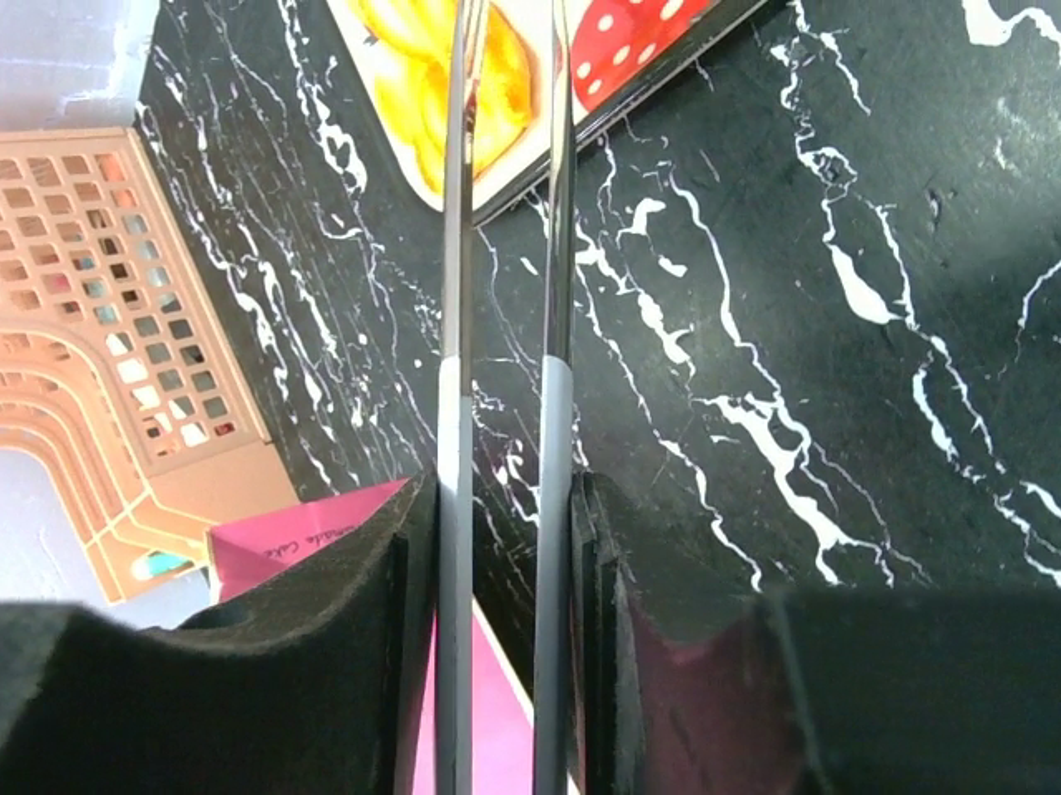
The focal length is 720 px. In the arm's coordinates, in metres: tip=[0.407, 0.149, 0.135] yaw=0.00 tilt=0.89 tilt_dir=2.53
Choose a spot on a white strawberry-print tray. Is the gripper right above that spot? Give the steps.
White strawberry-print tray: pixel (627, 32)
Where the gripper would land: (785, 351)
Error right in the picture ≈ -0.064 m
Error up in the picture ≈ 0.094 m
Picture right, in the arm's axes = (cos(yaw), sin(yaw)) = (cos(0.00), sin(0.00)) = (1.000, 0.000)
Picture up, in the arm's axes = (-sin(yaw), cos(yaw)) = (0.000, 1.000)
Move = error right · picture right + error up · picture up = -0.064 · (1.000, 0.000) + 0.094 · (0.000, 1.000) = (-0.064, 0.094) m
Target = tip + move = (0.407, 0.149) + (-0.064, 0.094) = (0.343, 0.243) m
Length of the move = √((-0.064)² + 0.094²) = 0.114 m
Lined up (within 0.02 m)? 0.114 ≥ 0.02, so no
